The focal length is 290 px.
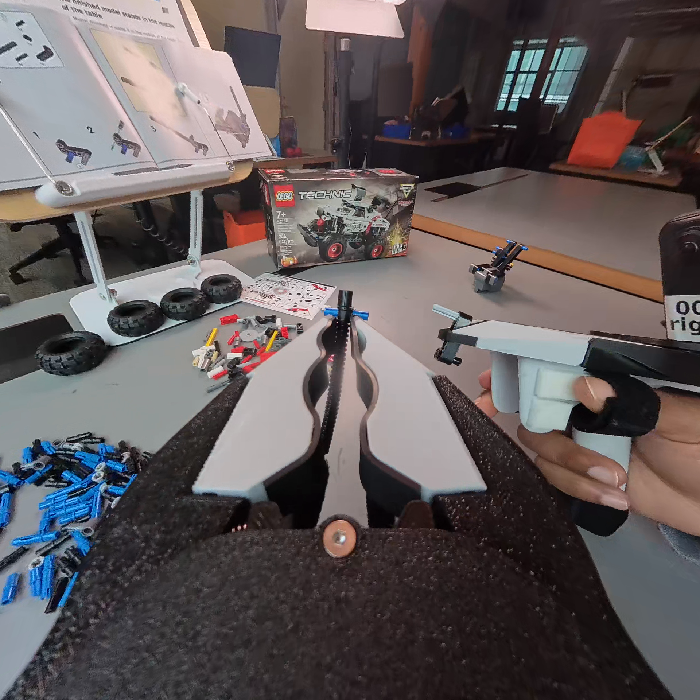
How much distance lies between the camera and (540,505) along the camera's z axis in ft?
0.200

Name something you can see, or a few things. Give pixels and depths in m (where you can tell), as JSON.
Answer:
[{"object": "grey table", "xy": [416, 287], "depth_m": 0.501}, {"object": "small dark sub-assembly", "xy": [492, 269], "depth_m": 0.481}, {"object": "blue cross pin", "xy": [360, 315]}, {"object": "long black ridged rod", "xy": [336, 378]}, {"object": "booklet stand", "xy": [113, 95], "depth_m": 0.292}, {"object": "sticker sheet", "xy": [288, 295], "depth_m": 0.457}]

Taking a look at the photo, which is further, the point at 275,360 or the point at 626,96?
the point at 626,96

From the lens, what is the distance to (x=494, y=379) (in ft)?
0.640

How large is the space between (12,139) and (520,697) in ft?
1.369

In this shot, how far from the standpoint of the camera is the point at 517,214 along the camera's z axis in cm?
78.6

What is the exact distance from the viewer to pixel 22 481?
22.0 centimetres

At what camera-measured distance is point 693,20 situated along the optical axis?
335.4cm

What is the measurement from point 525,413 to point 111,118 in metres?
0.442

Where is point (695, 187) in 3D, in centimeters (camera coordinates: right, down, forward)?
(265.4, -124.7, 225.4)

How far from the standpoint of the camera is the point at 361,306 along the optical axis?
44.7 cm

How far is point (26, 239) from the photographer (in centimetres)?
225.0

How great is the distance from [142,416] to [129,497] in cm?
26.0

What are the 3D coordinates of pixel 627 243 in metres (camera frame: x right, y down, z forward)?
(0.608, -0.234, 0.644)

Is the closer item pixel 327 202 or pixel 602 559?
pixel 602 559

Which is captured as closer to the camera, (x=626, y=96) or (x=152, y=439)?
(x=152, y=439)

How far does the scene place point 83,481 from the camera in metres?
0.217

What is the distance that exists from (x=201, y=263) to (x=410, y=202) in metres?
0.391
